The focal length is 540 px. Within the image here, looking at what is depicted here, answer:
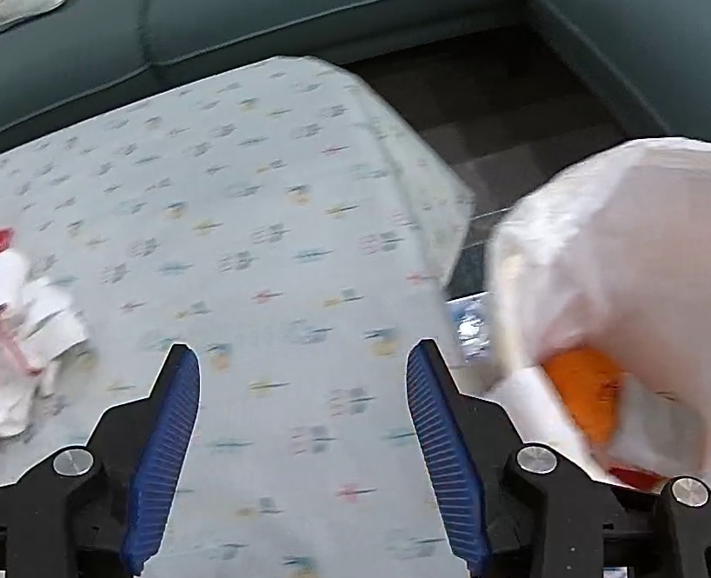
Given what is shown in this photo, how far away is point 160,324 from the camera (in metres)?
0.335

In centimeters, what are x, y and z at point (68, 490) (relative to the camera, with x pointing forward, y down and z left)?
(7.1, 3.2, 4.3)

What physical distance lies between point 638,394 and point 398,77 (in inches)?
37.25

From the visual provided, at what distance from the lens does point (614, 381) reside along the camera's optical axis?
0.428 metres

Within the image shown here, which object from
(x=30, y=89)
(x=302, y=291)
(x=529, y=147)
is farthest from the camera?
(x=529, y=147)

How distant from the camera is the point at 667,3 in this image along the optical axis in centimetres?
54.0

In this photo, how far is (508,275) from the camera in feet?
0.917

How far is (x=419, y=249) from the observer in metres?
0.340

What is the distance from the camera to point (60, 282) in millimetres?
370

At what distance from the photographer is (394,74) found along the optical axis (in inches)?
45.82

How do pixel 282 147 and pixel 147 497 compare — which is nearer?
pixel 147 497

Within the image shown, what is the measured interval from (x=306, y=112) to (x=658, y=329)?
358 millimetres

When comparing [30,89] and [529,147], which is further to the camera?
[529,147]

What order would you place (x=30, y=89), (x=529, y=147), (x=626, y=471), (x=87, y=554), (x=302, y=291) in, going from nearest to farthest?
(x=87, y=554)
(x=302, y=291)
(x=626, y=471)
(x=30, y=89)
(x=529, y=147)

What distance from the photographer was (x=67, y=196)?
16.93 inches

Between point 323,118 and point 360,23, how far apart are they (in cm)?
52.2

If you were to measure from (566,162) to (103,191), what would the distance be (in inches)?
32.58

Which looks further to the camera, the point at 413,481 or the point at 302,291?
the point at 302,291

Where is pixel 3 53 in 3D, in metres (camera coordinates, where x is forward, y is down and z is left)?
(0.787, -0.431, 0.659)

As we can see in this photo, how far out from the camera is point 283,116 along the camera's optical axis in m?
0.441

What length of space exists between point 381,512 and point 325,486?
0.104 feet

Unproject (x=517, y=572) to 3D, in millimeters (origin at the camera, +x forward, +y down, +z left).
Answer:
(74, 45, -26)

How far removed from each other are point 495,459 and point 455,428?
0.035ft
